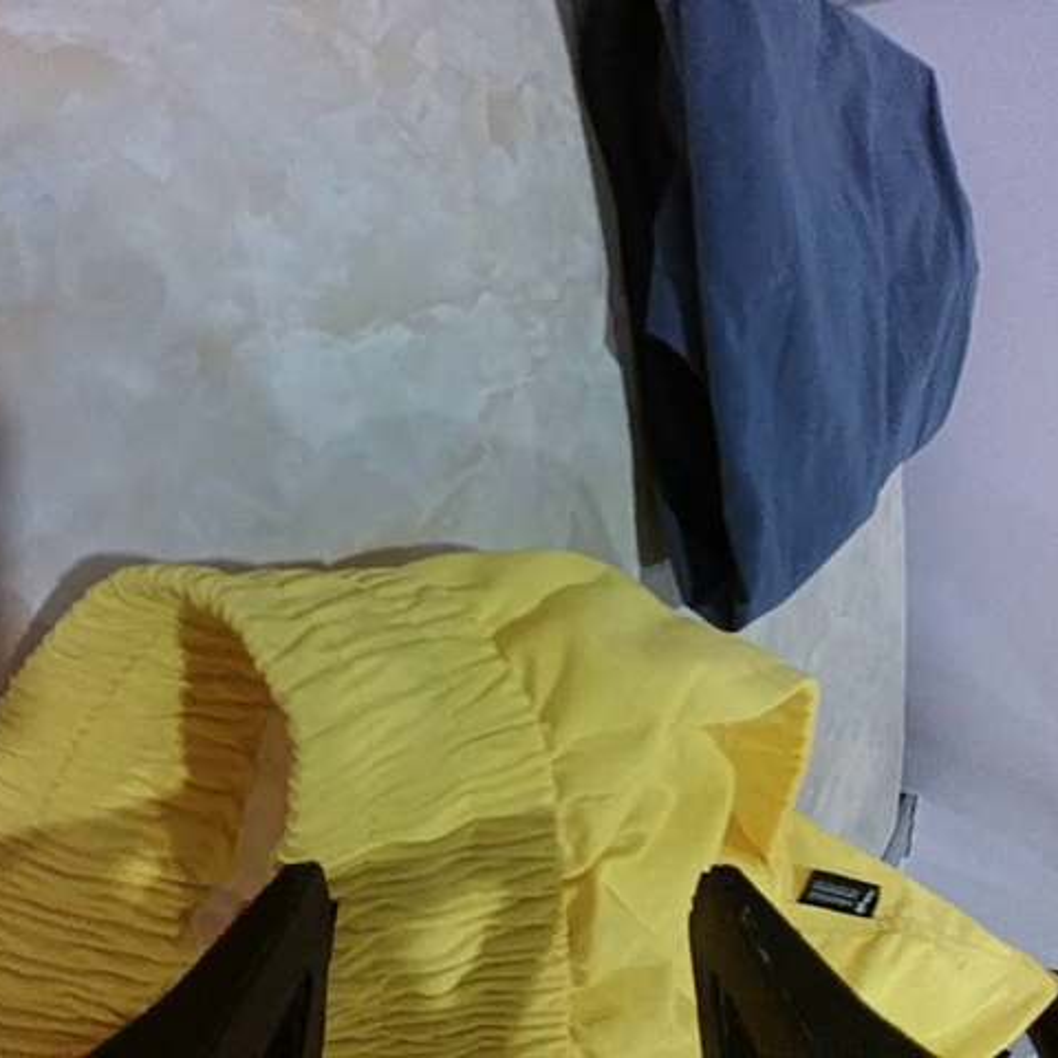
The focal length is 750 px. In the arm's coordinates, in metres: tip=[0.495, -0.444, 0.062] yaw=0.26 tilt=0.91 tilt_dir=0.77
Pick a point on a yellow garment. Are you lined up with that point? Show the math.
Yellow garment: pixel (530, 750)
Where the gripper would land if lowered vertically: (419, 862)
Offset right in the image ≈ 0.020 m
Offset up in the image ≈ 0.014 m
Image right, in the arm's axes = (cos(yaw), sin(yaw)) = (cos(0.26), sin(0.26)) = (0.966, 0.257)
Image up, in the arm's axes = (-sin(yaw), cos(yaw)) = (-0.257, 0.966)
Move = offset right × image right + offset up × image up = 0.020 × (0.966, 0.257) + 0.014 × (-0.257, 0.966) = (0.016, 0.019) m
Goal = tip + move = (0.495, -0.444) + (0.016, 0.019) = (0.511, -0.425) m
Length of the move = √(0.016² + 0.019²) = 0.025 m
Lined up (within 0.02 m)? 0.025 ≥ 0.02, so no
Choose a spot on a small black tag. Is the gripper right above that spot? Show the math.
Small black tag: pixel (829, 891)
Where the gripper would land if lowered vertically: (419, 862)
Offset right in the image ≈ 0.181 m
Offset up in the image ≈ -0.090 m
Image right, in the arm's axes = (cos(yaw), sin(yaw)) = (cos(0.26), sin(0.26)) = (0.966, 0.257)
Image up, in the arm's axes = (-sin(yaw), cos(yaw)) = (-0.257, 0.966)
Move = offset right × image right + offset up × image up = 0.181 × (0.966, 0.257) + (-0.090) × (-0.257, 0.966) = (0.198, -0.040) m
Goal = tip + move = (0.495, -0.444) + (0.198, -0.040) = (0.693, -0.484) m
Length of the move = √(0.198² + (-0.040)²) = 0.202 m
Lined up (within 0.02 m)? 0.202 ≥ 0.02, so no
